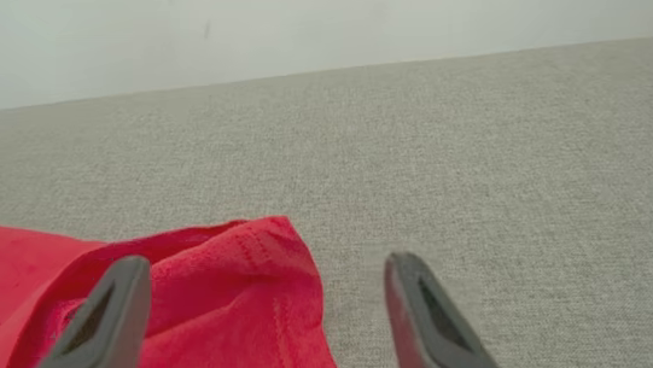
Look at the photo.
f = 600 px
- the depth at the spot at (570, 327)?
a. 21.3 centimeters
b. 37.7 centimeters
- a
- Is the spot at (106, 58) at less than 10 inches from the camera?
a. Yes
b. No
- b
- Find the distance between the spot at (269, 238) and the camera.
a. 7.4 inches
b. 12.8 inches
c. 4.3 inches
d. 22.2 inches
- a
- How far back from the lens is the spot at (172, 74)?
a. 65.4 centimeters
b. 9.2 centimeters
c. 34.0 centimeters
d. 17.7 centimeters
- a
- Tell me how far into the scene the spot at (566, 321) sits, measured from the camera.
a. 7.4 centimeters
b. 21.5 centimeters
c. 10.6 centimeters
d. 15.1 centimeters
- b
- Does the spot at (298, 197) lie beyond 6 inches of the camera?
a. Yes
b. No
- a
